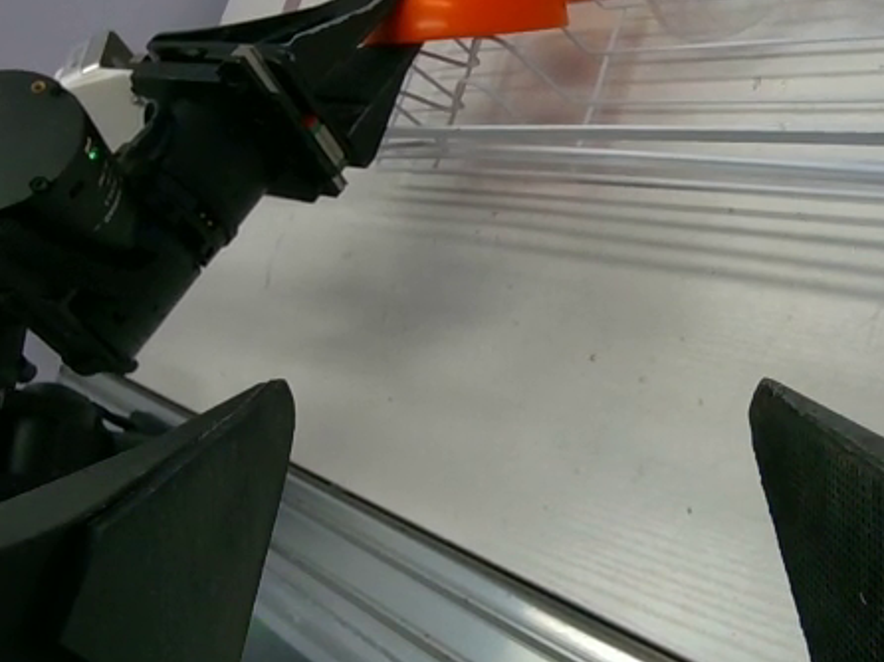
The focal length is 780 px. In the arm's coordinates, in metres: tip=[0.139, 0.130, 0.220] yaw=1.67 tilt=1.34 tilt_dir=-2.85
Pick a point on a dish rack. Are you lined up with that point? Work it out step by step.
Dish rack: pixel (853, 92)
Spot straight below the gripper: (854, 491)
Gap right in the picture ~ 0.027 m
Gap up in the picture ~ 0.174 m
Picture right, in the arm's axes = (cos(yaw), sin(yaw)) = (cos(1.67), sin(1.67)) = (-0.099, 0.995)
Picture up, in the arm's axes = (-sin(yaw), cos(yaw)) = (-0.995, -0.099)
Move = gap right * picture right + gap up * picture up = 0.027 * (-0.099, 0.995) + 0.174 * (-0.995, -0.099) = (-0.176, 0.010) m
Goal = tip + move = (0.139, 0.130) + (-0.176, 0.010) = (-0.037, 0.140) m
Length of the move = sqrt((-0.176)**2 + 0.010**2) = 0.176 m
Lined up (within 0.02 m)? 0.176 >= 0.02, so no
